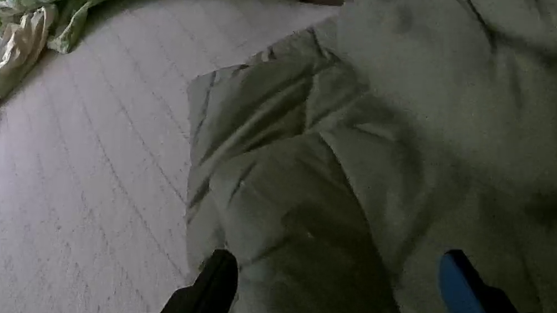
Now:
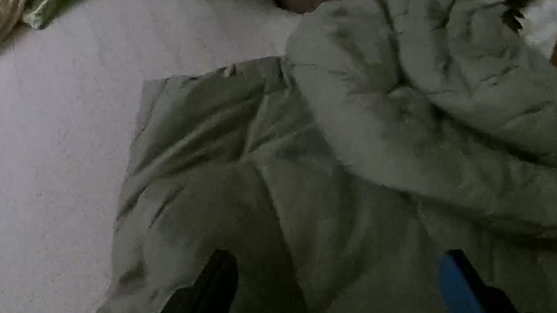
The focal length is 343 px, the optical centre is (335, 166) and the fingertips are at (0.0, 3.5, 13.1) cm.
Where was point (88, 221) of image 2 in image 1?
[154, 221]
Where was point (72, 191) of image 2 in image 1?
[131, 197]
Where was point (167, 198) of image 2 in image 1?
[242, 174]
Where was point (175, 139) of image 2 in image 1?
[236, 126]
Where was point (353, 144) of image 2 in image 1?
[418, 101]
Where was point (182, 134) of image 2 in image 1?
[243, 120]
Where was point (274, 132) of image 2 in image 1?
[332, 105]
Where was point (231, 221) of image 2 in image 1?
[307, 191]
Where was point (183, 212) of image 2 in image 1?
[260, 187]
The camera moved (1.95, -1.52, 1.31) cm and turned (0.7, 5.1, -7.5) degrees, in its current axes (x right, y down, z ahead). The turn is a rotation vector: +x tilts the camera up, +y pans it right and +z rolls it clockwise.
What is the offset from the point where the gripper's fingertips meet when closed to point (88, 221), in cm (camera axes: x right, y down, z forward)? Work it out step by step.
Match in image 1: (154, 221)
Lens distortion: too large to triangulate
Depth by eye: about 19.6 cm
Right of the camera: about -17.6 cm
Down from the camera: about 3.9 cm
From the fingertips = (right, down, depth) - fingertips = (-17.6, 3.9, 19.6) - (0.0, 3.5, 13.1) = (-17.6, 0.4, 6.5) cm
Between the fingers? no
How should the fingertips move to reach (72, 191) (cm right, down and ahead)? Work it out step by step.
Match in image 1: (131, 197)
Lens distortion: too large to triangulate
Depth by eye: about 20.3 cm
Right of the camera: about -20.0 cm
Down from the camera: about 1.9 cm
From the fingertips = (right, down, depth) - fingertips = (-20.0, 1.9, 20.3) - (0.0, 3.5, 13.1) = (-20.0, -1.6, 7.2) cm
Between the fingers? no
